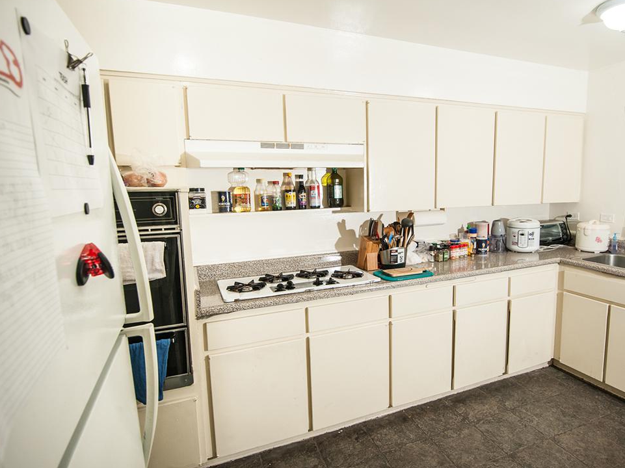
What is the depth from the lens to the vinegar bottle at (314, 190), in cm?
243.6
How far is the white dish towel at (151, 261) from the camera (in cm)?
167.0
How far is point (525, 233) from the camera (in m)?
3.04
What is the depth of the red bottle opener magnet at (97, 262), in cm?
69.2
